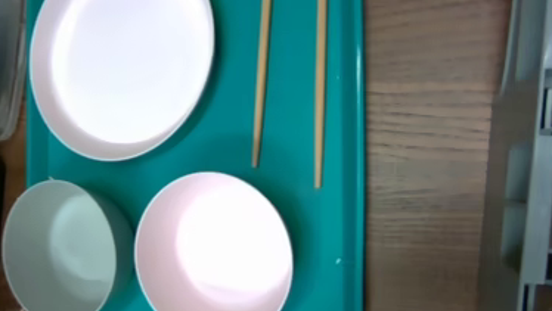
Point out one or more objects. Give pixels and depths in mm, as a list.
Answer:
- teal tray [341, 136]: 351 mm
- pink bowl [214, 257]: 365 mm
- grey bowl [58, 252]: 403 mm
- plate [123, 47]: 405 mm
- chopsticks [263, 47]: 367 mm

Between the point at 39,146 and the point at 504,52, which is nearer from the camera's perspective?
the point at 504,52

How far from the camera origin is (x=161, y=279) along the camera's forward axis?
0.350 m

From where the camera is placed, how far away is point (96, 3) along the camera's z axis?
41.4cm

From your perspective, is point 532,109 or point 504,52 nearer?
point 532,109

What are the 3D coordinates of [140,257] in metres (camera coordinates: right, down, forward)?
(-0.100, 0.075, 0.341)

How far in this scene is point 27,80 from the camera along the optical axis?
443mm

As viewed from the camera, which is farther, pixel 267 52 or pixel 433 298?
pixel 267 52

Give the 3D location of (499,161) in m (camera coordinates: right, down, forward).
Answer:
(0.128, 0.004, 0.293)

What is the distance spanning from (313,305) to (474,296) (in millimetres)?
106

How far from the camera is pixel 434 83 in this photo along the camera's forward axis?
0.338m

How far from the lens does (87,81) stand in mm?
416

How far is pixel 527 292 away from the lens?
9.07 inches

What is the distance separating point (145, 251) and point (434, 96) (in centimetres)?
23.0

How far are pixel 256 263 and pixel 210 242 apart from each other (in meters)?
0.040

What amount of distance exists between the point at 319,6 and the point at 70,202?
26.1cm

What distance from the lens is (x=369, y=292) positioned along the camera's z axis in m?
0.342

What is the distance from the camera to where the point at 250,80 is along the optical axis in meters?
0.373
